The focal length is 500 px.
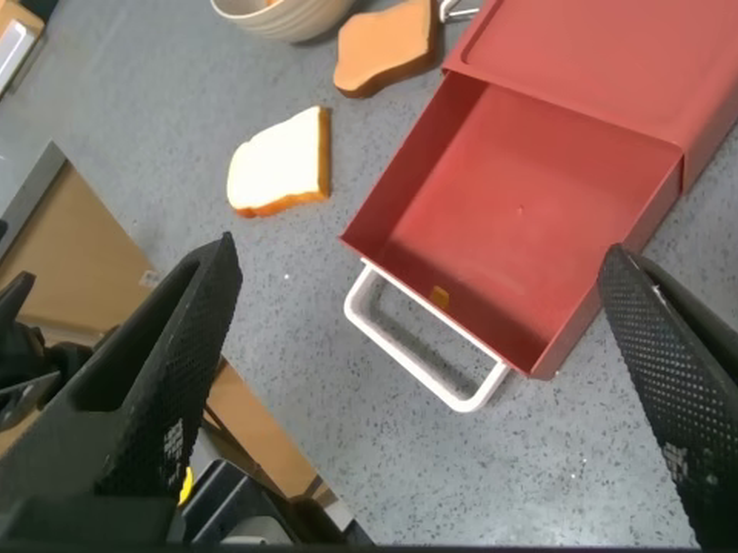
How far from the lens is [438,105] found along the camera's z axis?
423 mm

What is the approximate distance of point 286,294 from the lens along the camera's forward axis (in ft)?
1.692

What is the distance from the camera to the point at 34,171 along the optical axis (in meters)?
0.930

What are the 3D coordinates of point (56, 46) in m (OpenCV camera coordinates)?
(-0.634, -0.466, 1.024)

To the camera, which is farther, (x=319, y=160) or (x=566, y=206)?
(x=319, y=160)

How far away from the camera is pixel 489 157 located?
1.440ft

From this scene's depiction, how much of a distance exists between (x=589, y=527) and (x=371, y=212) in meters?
0.289

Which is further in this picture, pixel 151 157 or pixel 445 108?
pixel 151 157

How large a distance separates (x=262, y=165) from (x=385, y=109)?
0.492 feet

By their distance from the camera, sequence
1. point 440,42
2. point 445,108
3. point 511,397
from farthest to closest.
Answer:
point 440,42, point 445,108, point 511,397

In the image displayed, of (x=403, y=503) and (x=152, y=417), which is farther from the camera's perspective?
(x=403, y=503)

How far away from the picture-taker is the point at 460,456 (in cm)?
37.9

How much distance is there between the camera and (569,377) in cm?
35.6

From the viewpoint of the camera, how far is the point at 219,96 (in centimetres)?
67.7

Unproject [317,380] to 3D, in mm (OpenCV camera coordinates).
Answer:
(-48, 97, 466)

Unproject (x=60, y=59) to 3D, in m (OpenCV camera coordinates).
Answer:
(-0.608, -0.430, 0.996)

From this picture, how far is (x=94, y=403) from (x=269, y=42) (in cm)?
66.5

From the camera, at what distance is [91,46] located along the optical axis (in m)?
0.937

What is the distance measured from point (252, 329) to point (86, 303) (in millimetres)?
854

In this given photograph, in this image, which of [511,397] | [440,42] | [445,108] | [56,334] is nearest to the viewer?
[511,397]

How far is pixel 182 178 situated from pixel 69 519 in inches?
25.92

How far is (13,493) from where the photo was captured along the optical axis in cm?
6.6

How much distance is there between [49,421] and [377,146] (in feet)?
1.521
